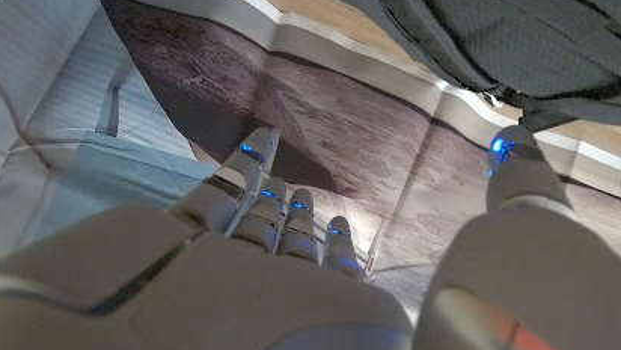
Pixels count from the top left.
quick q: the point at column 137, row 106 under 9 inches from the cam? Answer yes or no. no
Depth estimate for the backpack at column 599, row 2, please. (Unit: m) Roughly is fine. about 0.18 meters
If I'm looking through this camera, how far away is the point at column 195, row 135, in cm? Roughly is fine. about 44 centimeters
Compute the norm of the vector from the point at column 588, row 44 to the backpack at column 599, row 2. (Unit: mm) about 31 millimeters
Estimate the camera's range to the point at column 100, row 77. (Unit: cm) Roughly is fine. about 46 centimeters
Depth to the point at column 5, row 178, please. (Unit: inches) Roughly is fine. about 18 inches
